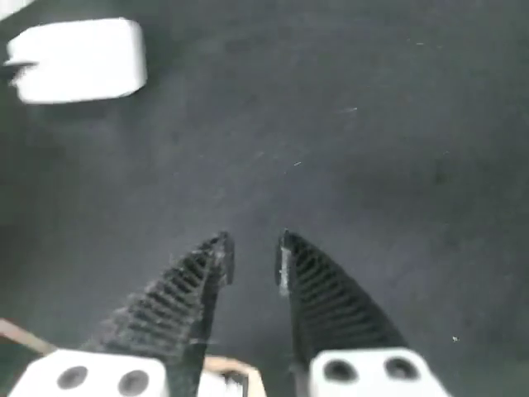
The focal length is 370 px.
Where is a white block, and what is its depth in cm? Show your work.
Position in the image: (78, 59)
Edges: (22, 66), (144, 55)
Apparent size = sqrt((144 - 22)^2 + (66 - 55)^2) = 122 px
Actual size: about 6.0 cm
Depth = focal length * actual size / apparent size = 370 * 6.0 / 122 = 18.2 cm
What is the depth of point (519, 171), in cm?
20.4
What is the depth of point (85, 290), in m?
0.22
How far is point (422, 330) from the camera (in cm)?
23.6
